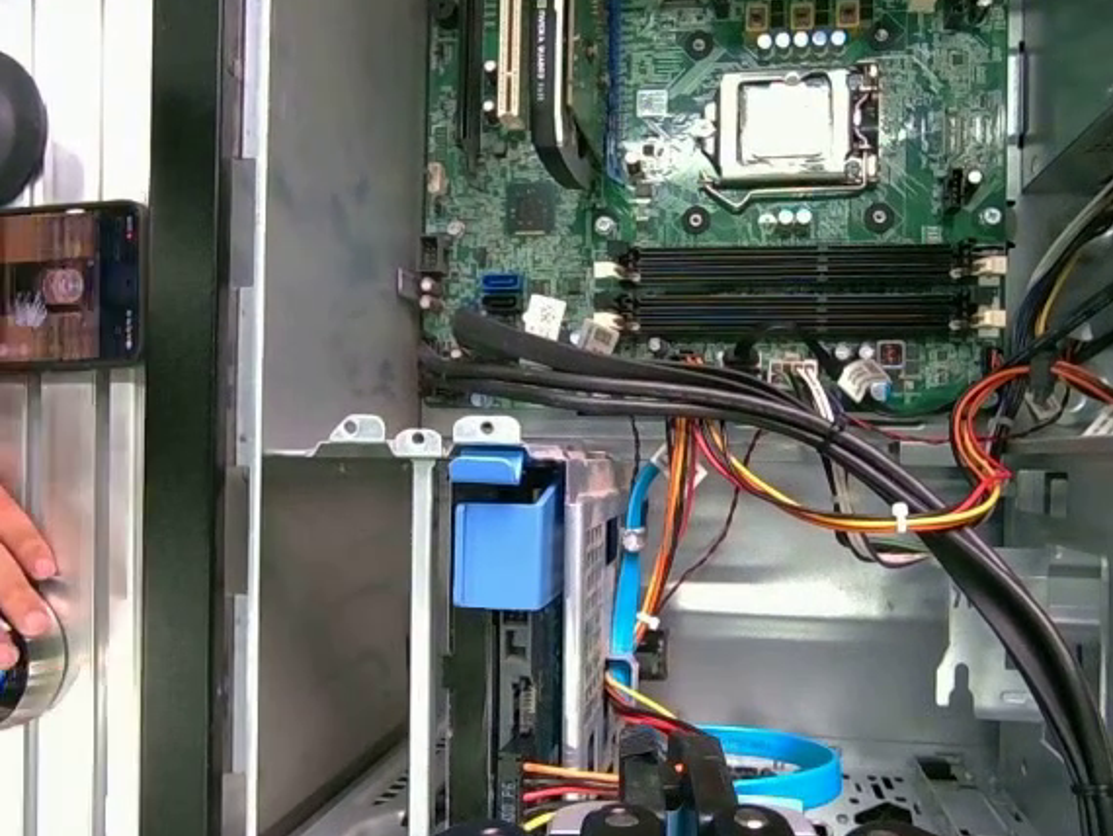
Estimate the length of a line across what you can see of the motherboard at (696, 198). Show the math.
Physical size: about 24.5 cm
Edge pixels: (426, 198), (1006, 198)
Apparent size = 1006 - 426 = 580 px
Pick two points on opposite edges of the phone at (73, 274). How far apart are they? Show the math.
Physical size: about 7.9 cm
Edge pixels: (73, 206), (73, 368)
Apparent size = 368 - 206 = 162 px
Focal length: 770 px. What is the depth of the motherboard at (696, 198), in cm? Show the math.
Depth = focal length * physical size / apparent size = 770 * 24.5 / 580 = 32.5 cm
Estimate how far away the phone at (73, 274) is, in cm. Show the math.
Depth = focal length * physical size / apparent size = 770 * 7.9 / 162 = 37.5 cm
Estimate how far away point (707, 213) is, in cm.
32.5
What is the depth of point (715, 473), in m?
0.34
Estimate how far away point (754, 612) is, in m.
0.34
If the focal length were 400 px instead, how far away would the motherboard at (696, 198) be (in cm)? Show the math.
Depth = focal length * physical size / apparent size = 400 * 24.5 / 580 = 16.9 cm
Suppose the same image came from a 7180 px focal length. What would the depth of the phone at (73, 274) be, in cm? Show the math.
Depth = focal length * physical size / apparent size = 7180 * 7.9 / 162 = 350.1 cm
